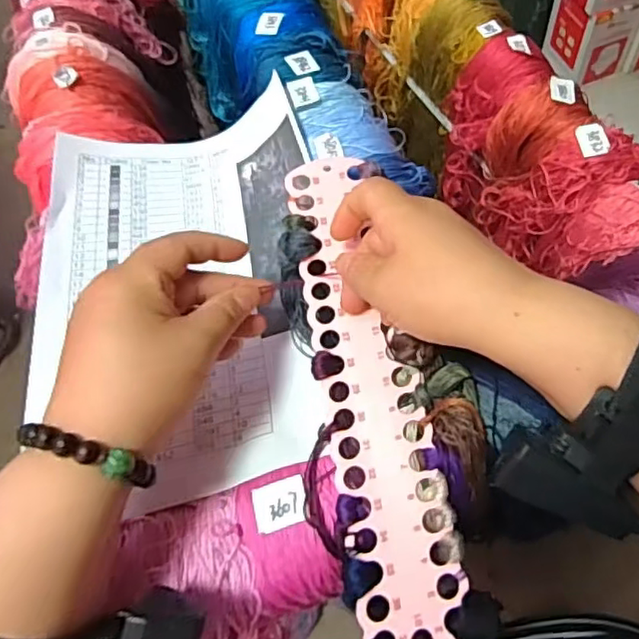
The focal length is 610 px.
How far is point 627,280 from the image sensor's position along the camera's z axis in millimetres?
385

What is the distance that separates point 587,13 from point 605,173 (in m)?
0.912

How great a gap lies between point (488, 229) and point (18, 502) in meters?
0.449

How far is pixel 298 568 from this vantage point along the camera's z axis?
0.352m

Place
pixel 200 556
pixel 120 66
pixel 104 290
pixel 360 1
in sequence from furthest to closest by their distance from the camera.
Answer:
pixel 360 1, pixel 120 66, pixel 200 556, pixel 104 290

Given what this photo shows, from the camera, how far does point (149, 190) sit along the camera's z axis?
50.3cm

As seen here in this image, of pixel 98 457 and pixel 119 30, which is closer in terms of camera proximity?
pixel 98 457

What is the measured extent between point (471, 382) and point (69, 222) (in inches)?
12.18

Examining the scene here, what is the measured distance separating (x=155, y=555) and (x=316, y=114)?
30.9 cm

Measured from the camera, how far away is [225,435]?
0.393 metres

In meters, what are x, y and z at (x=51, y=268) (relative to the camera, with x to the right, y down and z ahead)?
(-0.172, -0.040, 0.453)

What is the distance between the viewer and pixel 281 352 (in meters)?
0.414

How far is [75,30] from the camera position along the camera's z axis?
23.87 inches

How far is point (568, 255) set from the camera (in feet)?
1.639

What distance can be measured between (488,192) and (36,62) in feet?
1.415

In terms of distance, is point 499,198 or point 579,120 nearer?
point 579,120

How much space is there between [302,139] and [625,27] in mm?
1105

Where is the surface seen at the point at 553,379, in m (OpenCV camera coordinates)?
(0.110, 0.027, 0.274)

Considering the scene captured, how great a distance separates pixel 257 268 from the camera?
1.487 ft

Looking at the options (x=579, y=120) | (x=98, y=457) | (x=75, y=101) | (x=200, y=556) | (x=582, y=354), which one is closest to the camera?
(x=582, y=354)

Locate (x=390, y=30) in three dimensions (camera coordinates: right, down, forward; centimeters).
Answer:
(8.7, -35.4, 69.6)

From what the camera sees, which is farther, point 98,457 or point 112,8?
point 112,8

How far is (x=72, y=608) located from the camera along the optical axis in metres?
0.302
